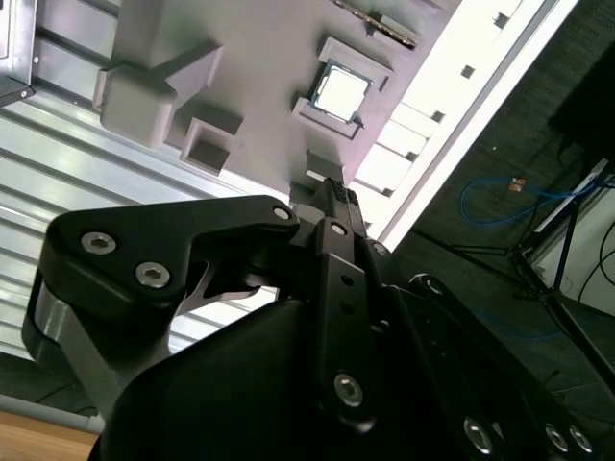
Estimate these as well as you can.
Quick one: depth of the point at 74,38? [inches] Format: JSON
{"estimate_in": 11.4}
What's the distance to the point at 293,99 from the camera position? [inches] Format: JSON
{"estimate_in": 12.0}
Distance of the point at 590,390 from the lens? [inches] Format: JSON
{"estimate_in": 73.0}
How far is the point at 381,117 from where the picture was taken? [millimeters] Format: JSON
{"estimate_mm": 312}
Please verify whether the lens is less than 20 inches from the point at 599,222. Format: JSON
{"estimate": false}
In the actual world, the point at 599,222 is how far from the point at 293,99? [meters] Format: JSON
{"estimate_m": 1.279}
